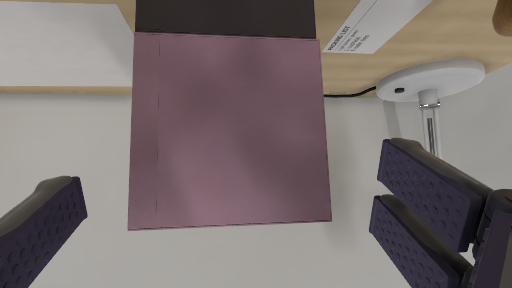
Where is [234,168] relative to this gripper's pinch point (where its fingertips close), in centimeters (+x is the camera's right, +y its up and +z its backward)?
(-0.2, 0.7, -2.6)

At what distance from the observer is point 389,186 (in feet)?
0.39

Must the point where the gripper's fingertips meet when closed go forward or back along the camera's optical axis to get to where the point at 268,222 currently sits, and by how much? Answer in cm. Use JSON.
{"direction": "forward", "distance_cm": 2.4}

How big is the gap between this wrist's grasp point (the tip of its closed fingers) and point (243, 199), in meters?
0.03

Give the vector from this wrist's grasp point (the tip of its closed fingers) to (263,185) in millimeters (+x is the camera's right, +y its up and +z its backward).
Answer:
(13, -1, -27)

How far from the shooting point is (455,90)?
55.9 centimetres

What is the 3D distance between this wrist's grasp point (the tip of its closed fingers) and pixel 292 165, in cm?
4.2

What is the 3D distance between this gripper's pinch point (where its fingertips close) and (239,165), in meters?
0.03

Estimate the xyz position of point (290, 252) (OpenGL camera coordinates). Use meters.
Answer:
(0.065, -0.205, -0.583)

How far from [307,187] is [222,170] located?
44 millimetres

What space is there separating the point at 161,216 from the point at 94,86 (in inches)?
18.67

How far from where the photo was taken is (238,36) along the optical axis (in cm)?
16.7

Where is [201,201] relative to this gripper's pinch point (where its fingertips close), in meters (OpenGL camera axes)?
(-0.018, -0.008, -0.021)

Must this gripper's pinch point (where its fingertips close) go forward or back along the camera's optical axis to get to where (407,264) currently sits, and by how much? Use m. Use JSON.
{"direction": "back", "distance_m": 0.018}

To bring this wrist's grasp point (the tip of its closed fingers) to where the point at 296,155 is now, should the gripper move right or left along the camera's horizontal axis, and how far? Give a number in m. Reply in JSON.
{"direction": "right", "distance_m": 0.030}

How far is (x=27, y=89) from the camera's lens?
0.54 metres

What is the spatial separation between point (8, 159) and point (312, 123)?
0.60 metres

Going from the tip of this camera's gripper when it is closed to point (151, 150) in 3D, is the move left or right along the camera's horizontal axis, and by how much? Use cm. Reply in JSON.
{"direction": "left", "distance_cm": 4.2}

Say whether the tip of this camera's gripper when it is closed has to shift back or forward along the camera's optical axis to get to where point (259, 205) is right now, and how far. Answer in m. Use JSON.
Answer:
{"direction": "forward", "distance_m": 0.025}

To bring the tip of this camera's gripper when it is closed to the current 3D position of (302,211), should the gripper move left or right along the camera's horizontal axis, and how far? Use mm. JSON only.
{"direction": "right", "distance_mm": 32}
